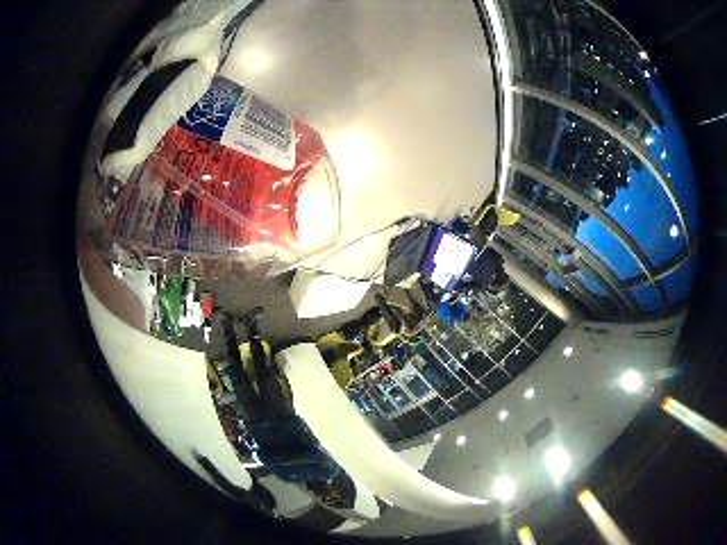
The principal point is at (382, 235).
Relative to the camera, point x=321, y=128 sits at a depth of 0.28 m.
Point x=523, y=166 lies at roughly 2.07 m from the camera.
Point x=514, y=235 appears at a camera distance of 3.55 m.
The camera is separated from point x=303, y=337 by 1.84 m.
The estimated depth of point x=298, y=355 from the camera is 1.56 m.
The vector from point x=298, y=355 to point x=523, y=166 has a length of 3.98 m.
